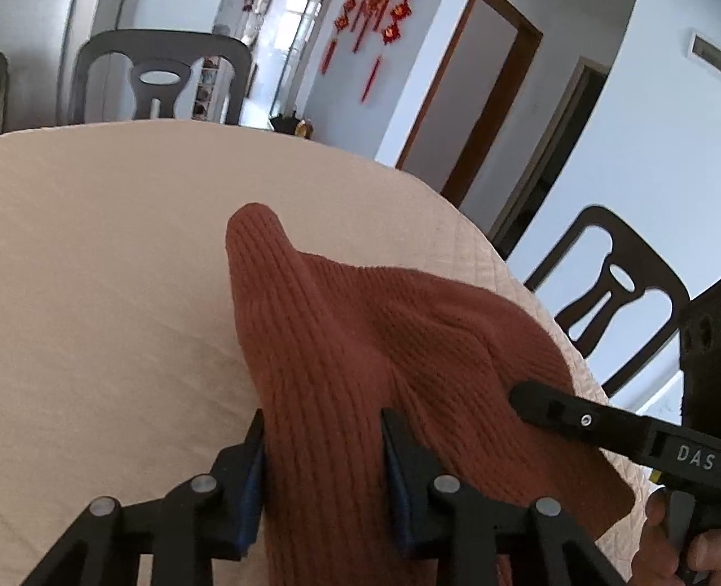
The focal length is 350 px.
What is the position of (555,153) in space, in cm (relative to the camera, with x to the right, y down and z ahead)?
(160.1, -115.8, 236.1)

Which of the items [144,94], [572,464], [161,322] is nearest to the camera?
[572,464]

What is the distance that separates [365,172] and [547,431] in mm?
509

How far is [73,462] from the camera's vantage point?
0.11m

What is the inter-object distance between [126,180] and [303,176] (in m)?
0.23

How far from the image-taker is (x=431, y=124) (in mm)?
2397

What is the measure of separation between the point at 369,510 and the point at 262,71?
4693 mm

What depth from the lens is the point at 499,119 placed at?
8.047ft

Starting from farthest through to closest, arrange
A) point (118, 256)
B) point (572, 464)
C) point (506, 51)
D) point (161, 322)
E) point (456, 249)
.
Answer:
point (506, 51)
point (456, 249)
point (118, 256)
point (161, 322)
point (572, 464)

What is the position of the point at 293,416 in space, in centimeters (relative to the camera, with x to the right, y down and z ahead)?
(-2.0, 3.8, 10.1)

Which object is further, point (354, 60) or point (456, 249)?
point (354, 60)

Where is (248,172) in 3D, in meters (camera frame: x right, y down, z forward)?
(-0.137, -0.155, 0.406)

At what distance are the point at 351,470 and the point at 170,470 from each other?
9.9 centimetres

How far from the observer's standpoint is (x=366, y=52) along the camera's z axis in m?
2.23

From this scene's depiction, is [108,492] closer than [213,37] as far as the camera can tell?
Yes

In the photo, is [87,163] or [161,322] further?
[87,163]

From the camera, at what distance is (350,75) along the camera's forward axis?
2.44 meters

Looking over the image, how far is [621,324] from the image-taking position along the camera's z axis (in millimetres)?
835

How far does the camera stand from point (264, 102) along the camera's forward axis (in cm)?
358.5

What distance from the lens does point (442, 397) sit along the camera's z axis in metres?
0.15

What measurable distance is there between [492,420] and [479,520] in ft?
0.30

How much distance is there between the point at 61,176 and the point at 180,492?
0.40 meters

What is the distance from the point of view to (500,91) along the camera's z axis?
7.743 ft
